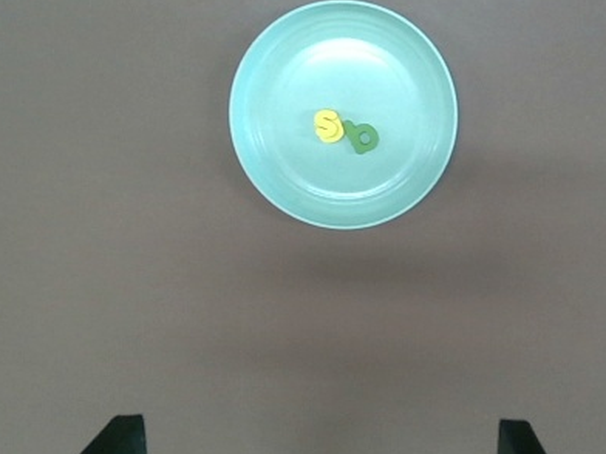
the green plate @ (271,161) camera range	55.5 centimeters
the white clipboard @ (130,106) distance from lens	can't see any white clipboard
